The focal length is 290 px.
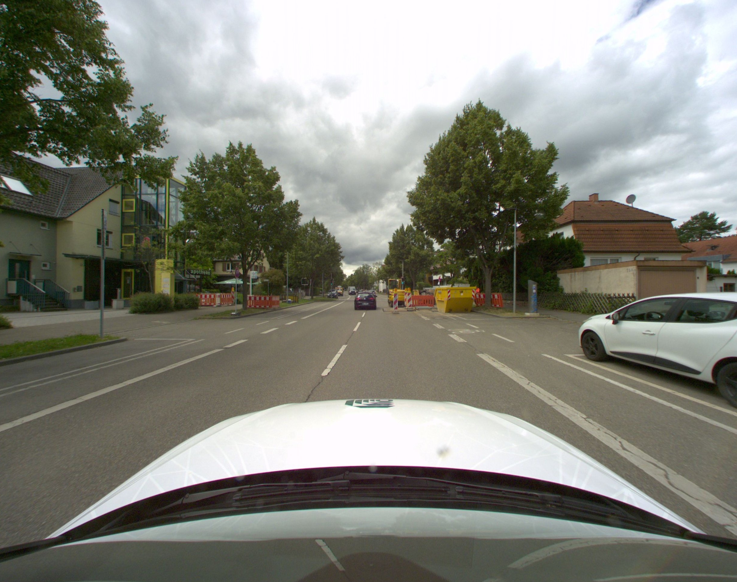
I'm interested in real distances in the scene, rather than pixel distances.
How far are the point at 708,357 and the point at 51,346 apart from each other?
45.1 feet

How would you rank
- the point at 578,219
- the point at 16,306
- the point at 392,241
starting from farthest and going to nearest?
the point at 392,241 > the point at 578,219 > the point at 16,306

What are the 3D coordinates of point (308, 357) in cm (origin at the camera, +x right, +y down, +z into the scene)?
(-134, 148, 655)

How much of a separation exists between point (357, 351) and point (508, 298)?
67.8ft

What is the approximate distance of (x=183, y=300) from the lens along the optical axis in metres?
20.1

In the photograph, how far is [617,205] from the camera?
26.8 meters

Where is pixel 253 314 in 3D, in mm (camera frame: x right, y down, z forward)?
(-7583, 1514, 19239)

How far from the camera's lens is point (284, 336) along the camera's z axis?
9.94 m

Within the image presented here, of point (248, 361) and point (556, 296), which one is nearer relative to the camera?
point (248, 361)

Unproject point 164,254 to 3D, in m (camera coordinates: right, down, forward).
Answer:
(-13.18, -2.32, 18.71)

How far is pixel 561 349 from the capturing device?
24.1ft

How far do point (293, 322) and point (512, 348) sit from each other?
33.5 feet

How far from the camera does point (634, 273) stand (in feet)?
45.5

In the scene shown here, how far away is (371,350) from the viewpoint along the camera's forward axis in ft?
24.4

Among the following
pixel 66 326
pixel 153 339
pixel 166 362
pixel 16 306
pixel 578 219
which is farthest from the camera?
pixel 578 219

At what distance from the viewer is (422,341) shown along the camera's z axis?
8596mm

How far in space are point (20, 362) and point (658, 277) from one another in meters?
22.9

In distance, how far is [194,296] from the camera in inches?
962

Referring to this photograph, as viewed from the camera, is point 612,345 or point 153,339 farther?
point 153,339

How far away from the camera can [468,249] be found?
24167 mm

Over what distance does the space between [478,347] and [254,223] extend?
15.5 metres

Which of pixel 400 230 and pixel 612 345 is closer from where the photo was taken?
pixel 612 345

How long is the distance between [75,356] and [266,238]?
44.7 ft
